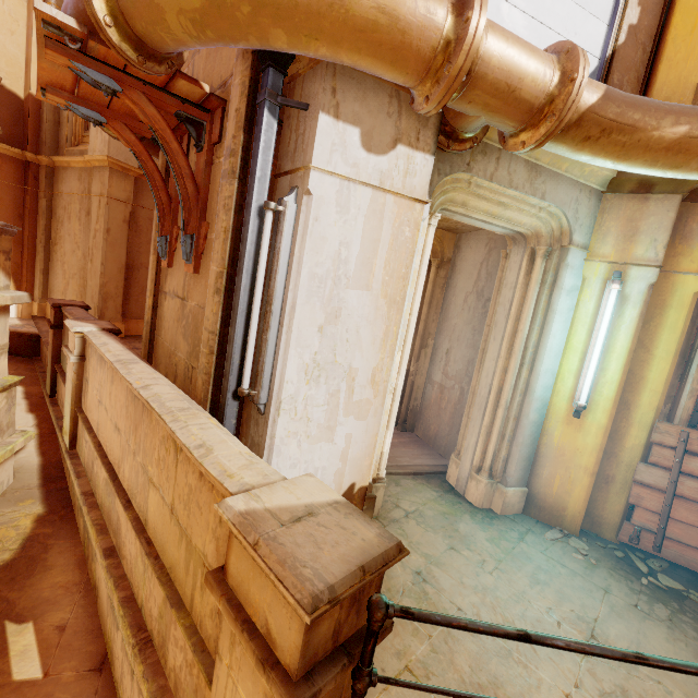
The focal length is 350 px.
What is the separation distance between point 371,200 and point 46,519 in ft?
20.2

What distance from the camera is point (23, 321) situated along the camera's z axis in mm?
10070

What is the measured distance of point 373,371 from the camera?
3.07 m

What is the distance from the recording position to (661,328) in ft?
12.6

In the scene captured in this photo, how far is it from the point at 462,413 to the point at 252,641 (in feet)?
14.3

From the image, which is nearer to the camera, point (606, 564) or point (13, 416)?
point (606, 564)

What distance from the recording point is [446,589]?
9.70ft

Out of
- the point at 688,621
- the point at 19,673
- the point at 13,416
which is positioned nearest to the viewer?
the point at 688,621

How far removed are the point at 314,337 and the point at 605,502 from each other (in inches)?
159

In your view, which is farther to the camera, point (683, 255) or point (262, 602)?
point (683, 255)

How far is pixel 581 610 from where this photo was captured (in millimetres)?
2998

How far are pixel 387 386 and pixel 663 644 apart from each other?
3.00 metres

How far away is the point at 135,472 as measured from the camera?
126 inches

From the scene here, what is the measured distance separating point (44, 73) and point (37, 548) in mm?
5438

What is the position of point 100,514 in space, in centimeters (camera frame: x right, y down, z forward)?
(-282, 188, 397)

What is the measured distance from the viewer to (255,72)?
2.66 m

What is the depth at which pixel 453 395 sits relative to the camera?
5539 mm

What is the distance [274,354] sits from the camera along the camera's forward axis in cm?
284

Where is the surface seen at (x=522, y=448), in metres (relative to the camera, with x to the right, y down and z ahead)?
(2.10, 1.21, 4.22)

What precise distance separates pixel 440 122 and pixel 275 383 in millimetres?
2496

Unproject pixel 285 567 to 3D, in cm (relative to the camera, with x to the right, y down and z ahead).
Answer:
(-25, 85, 136)

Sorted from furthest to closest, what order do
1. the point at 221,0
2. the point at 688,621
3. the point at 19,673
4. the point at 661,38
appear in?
the point at 661,38 → the point at 19,673 → the point at 688,621 → the point at 221,0

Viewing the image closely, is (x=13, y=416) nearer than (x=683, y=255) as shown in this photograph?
No
